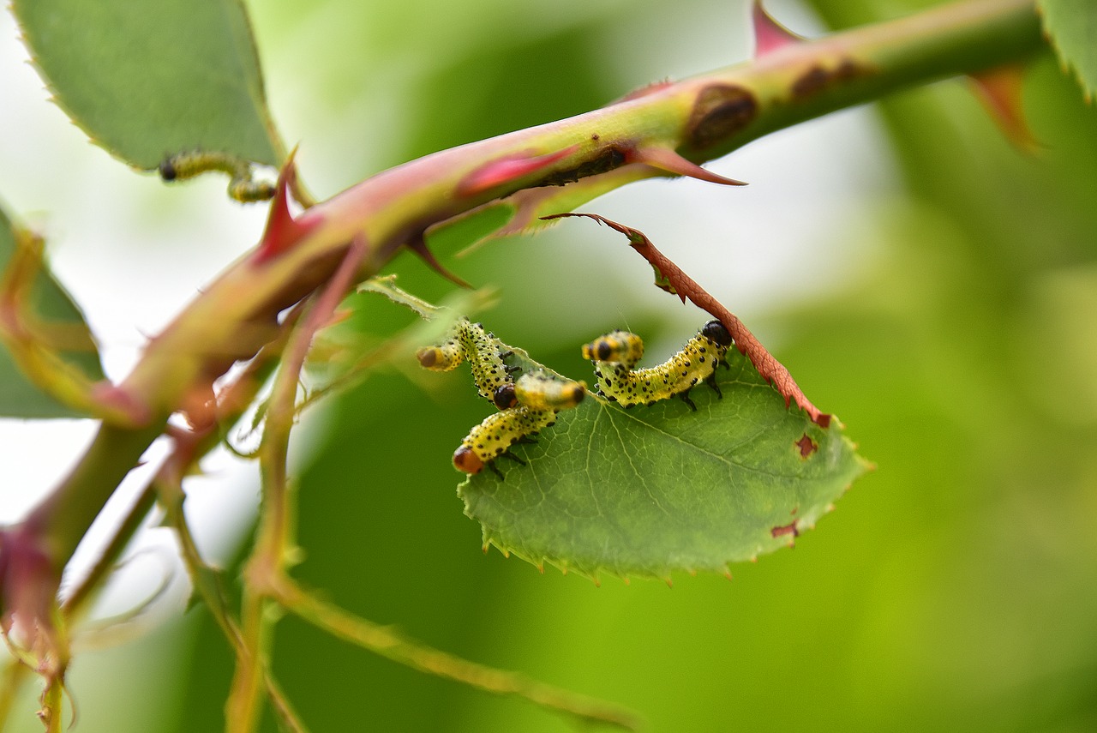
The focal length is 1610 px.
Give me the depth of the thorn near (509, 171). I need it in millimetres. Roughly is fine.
Looks like 109 mm.
